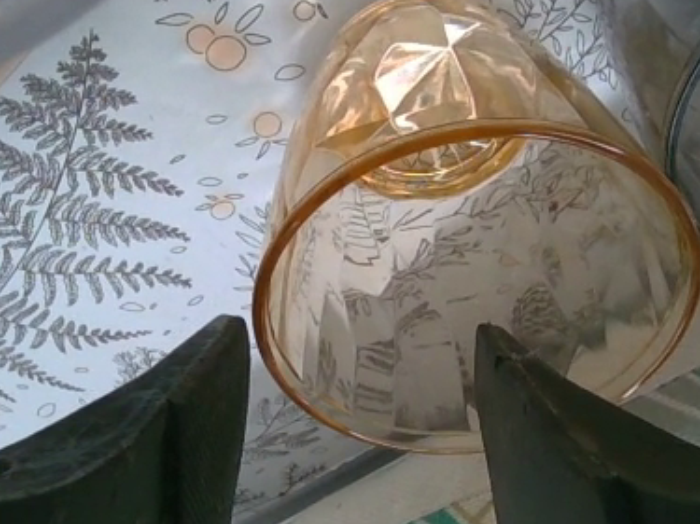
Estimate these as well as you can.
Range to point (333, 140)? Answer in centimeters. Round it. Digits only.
13
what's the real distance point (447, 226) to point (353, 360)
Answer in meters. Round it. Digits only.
0.07
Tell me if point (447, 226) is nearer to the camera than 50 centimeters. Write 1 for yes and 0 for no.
1
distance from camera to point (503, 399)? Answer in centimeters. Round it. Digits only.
11
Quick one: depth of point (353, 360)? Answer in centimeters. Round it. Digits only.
16
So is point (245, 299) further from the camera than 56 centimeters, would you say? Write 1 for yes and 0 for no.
0
